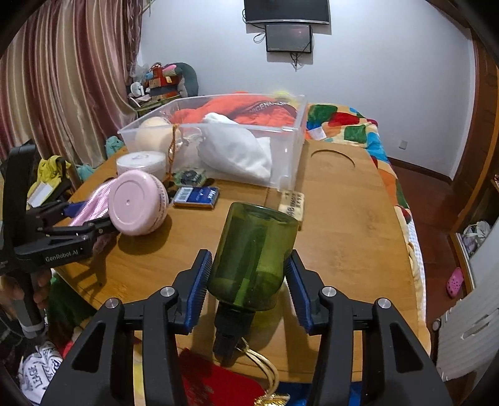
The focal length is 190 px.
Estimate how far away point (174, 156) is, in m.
0.23
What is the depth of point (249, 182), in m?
0.22
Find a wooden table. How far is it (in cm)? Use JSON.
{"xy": [342, 238], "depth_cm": 16.4}
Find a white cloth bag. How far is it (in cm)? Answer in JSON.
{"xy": [236, 153], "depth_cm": 20.0}
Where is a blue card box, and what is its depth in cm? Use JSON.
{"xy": [196, 196], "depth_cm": 20.4}
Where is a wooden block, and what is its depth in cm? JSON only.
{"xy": [293, 205], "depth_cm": 18.4}
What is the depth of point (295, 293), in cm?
8.3
